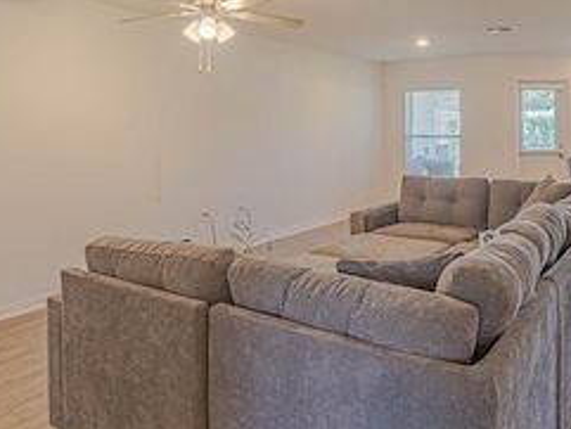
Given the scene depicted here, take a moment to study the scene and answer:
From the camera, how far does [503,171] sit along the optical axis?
8.20 metres

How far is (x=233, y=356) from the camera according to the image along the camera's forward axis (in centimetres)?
214

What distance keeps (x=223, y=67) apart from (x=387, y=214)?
7.15 feet

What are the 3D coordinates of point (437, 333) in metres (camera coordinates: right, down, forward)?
(0.44, 0.32, 1.76)

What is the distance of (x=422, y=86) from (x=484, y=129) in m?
1.10

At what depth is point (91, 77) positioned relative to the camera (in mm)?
4722

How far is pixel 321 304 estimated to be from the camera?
1.98 metres

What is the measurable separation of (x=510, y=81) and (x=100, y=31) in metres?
5.64

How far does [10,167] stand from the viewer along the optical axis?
14.1ft

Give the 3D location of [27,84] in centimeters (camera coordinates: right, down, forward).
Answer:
(-185, -97, 430)

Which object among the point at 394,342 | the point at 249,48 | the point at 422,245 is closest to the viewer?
the point at 394,342

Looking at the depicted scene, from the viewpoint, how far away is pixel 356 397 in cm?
186

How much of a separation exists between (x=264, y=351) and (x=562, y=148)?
24.0 ft

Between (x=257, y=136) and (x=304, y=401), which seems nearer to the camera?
(x=304, y=401)

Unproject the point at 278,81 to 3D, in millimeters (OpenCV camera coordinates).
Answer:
(-65, -1541, 6632)

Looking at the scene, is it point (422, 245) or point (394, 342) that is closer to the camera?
point (394, 342)

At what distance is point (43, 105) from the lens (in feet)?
14.5

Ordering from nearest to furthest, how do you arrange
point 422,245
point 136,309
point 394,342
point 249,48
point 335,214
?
point 394,342 → point 136,309 → point 422,245 → point 249,48 → point 335,214

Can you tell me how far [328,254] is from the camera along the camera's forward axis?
4386 millimetres

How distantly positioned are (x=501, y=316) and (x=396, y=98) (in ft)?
24.2

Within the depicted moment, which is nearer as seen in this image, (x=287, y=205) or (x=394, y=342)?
(x=394, y=342)

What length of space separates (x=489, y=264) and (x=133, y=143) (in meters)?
3.86

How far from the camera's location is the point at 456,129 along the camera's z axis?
8519 millimetres
